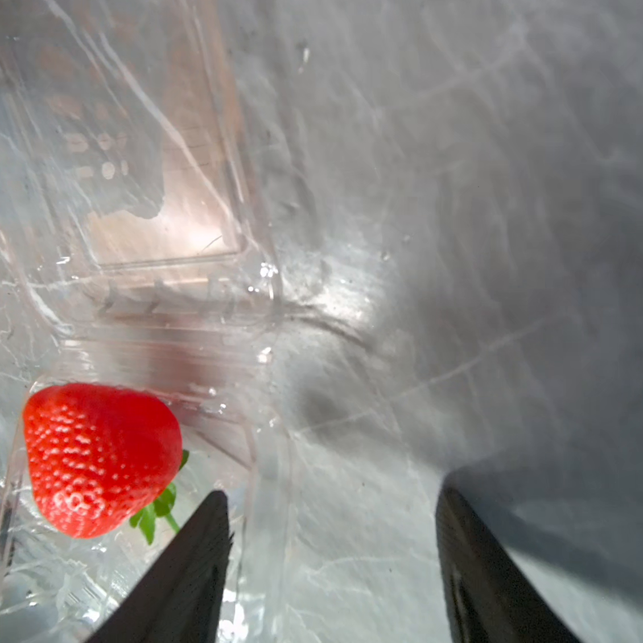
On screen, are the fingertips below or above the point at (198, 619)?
above
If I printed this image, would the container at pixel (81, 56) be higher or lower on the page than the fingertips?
higher
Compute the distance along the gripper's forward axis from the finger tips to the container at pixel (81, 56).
5.3 cm
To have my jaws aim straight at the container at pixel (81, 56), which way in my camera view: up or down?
up
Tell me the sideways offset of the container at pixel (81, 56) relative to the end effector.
6.8 cm to the left
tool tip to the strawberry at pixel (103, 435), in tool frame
6.8 cm to the left, then 0.4 cm up, then 1.9 cm forward
